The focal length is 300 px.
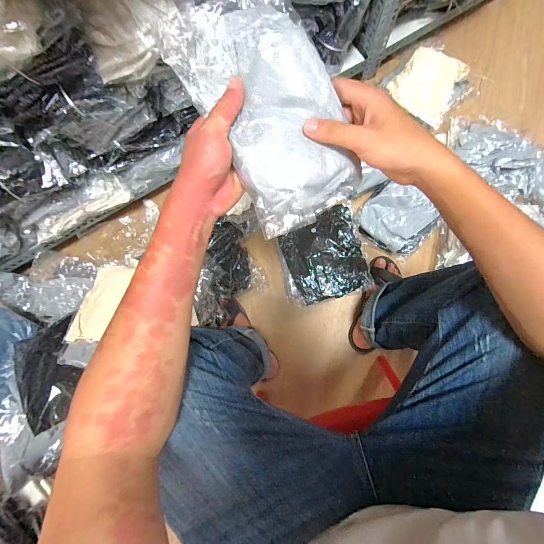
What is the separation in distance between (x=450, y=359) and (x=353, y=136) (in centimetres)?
29.4

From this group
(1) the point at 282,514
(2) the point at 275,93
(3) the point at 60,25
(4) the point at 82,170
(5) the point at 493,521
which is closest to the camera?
(5) the point at 493,521

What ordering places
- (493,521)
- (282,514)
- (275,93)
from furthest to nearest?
(282,514) → (275,93) → (493,521)

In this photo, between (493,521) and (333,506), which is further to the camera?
(333,506)

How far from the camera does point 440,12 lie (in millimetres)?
807

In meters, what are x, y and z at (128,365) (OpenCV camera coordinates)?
(-0.127, 0.084, 0.282)

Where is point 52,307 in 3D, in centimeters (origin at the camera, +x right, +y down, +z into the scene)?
(-57.8, 9.2, 84.4)

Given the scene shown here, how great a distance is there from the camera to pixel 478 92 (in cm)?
84.8

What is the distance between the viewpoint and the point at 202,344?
1.356 feet

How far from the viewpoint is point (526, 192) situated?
29.85 inches

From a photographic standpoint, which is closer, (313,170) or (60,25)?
(313,170)

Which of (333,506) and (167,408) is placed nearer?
(167,408)

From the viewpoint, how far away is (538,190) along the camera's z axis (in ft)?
2.51

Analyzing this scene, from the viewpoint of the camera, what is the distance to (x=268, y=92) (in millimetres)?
298

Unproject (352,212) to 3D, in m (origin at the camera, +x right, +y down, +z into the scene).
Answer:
(0.226, -0.164, 0.800)

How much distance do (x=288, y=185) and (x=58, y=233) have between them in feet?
2.48

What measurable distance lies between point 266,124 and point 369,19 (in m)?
0.72

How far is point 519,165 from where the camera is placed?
74.2 centimetres

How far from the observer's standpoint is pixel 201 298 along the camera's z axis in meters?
0.80

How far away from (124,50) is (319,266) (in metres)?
0.58

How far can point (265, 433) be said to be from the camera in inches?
14.69

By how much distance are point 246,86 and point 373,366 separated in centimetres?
73.0

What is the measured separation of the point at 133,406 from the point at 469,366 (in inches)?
14.41
